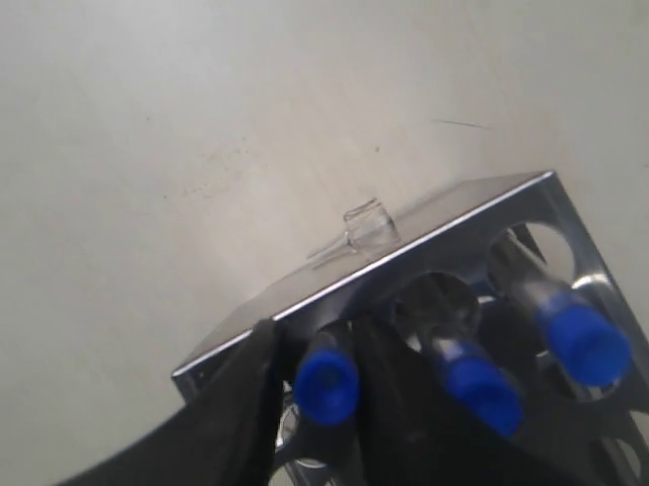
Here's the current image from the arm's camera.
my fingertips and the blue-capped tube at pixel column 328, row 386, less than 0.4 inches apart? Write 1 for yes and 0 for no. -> 0
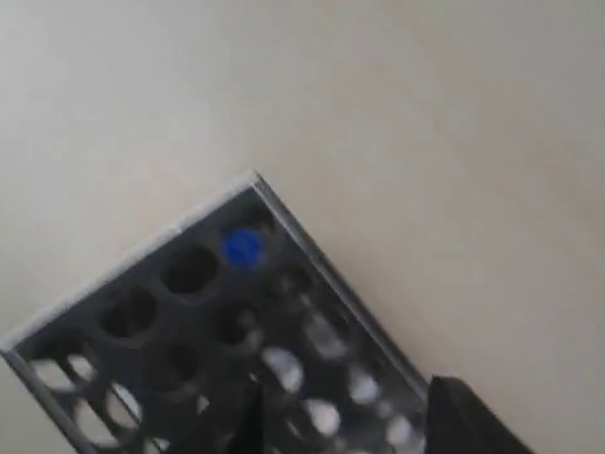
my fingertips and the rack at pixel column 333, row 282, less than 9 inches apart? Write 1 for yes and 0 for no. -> 1
